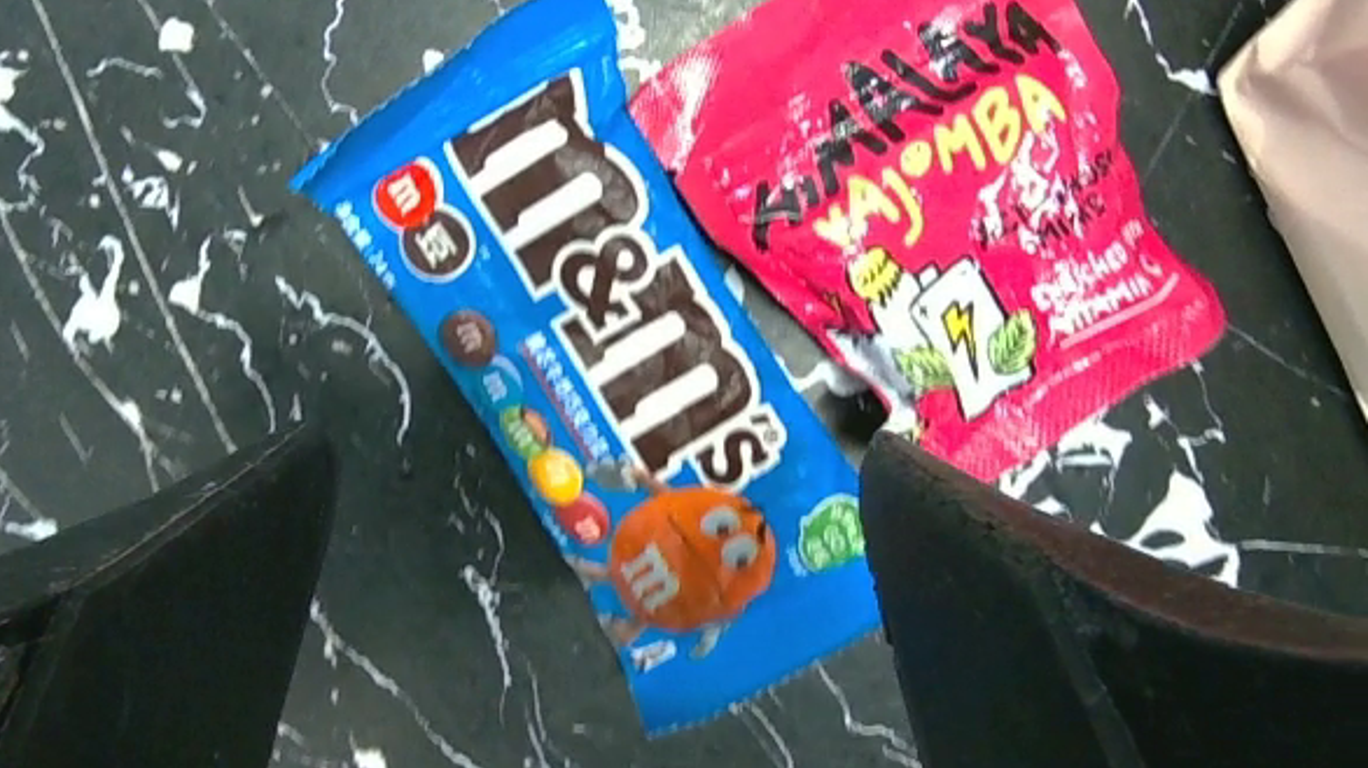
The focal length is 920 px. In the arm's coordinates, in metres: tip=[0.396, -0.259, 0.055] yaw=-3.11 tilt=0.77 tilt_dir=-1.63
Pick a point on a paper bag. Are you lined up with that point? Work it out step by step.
Paper bag: pixel (1299, 82)
Spot straight below the gripper: (585, 428)
Error right in the image ~ 0.135 m
Error up in the image ~ 0.065 m
Image right, in the arm's axes = (cos(yaw), sin(yaw)) = (cos(-3.11), sin(-3.11)) = (-1.000, -0.032)
Image up, in the arm's axes = (-sin(yaw), cos(yaw)) = (0.032, -1.000)
Move = error right * image right + error up * image up = 0.135 * (-1.000, -0.032) + 0.065 * (0.032, -1.000) = (-0.133, -0.069) m
New position = tip + move = (0.396, -0.259) + (-0.133, -0.069) = (0.263, -0.328) m
Length of the move = sqrt((-0.133)**2 + (-0.069)**2) = 0.150 m
Lined up (within 0.02 m)? 0.150 >= 0.02, so no
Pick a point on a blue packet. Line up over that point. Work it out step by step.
Blue packet: pixel (505, 194)
Spot straight below the gripper: (585, 428)
Error right in the image ~ -0.014 m
Error up in the image ~ 0.042 m
Image right, in the arm's axes = (cos(yaw), sin(yaw)) = (cos(-3.11), sin(-3.11)) = (-1.000, -0.032)
Image up, in the arm's axes = (-sin(yaw), cos(yaw)) = (0.032, -1.000)
Move = error right * image right + error up * image up = -0.014 * (-1.000, -0.032) + 0.042 * (0.032, -1.000) = (0.015, -0.042) m
New position = tip + move = (0.396, -0.259) + (0.015, -0.042) = (0.411, -0.301) m
Length of the move = sqrt(0.015**2 + (-0.042)**2) = 0.045 m
Lined up before the move (within 0.02 m)? 0.045 >= 0.02, so no
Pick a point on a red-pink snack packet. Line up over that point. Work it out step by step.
Red-pink snack packet: pixel (892, 141)
Spot straight below the gripper: (585, 428)
Error right in the image ~ 0.059 m
Error up in the image ~ 0.053 m
Image right, in the arm's axes = (cos(yaw), sin(yaw)) = (cos(-3.11), sin(-3.11)) = (-1.000, -0.032)
Image up, in the arm's axes = (-sin(yaw), cos(yaw)) = (0.032, -1.000)
Move = error right * image right + error up * image up = 0.059 * (-1.000, -0.032) + 0.053 * (0.032, -1.000) = (-0.057, -0.055) m
New position = tip + move = (0.396, -0.259) + (-0.057, -0.055) = (0.339, -0.314) m
Length of the move = sqrt((-0.057)**2 + (-0.055)**2) = 0.079 m
Lined up before the move (within 0.02 m)? 0.079 >= 0.02, so no
